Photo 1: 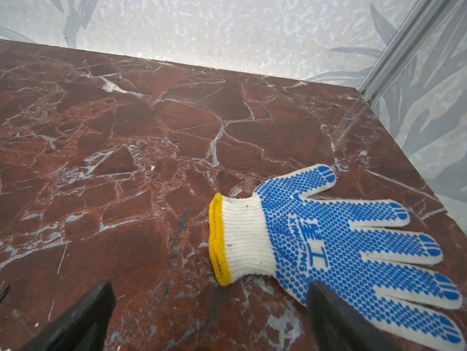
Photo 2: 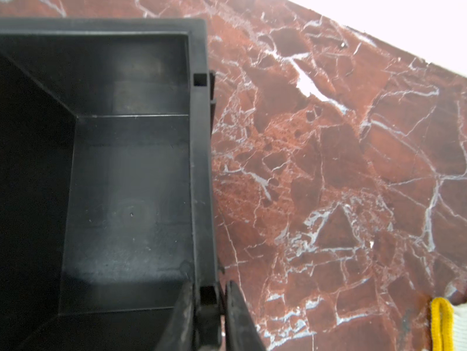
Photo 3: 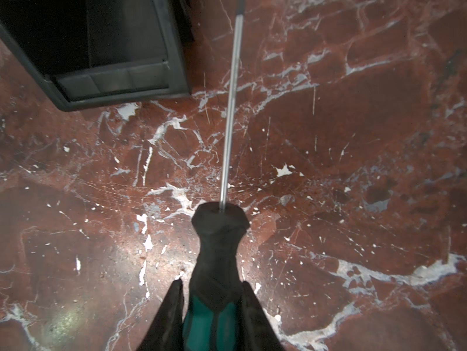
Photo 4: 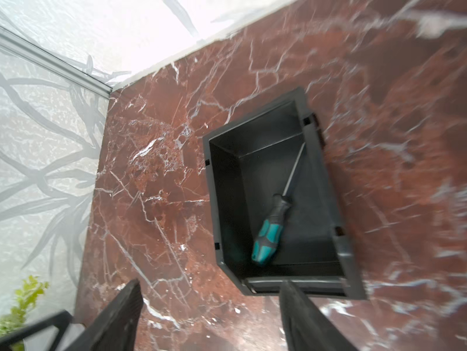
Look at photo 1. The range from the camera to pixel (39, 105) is 0.226 m.
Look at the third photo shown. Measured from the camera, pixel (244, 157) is 0.178 m away.
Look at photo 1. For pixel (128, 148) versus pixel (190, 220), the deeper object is pixel (128, 148).
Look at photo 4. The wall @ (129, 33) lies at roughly 0.406 m from the camera.
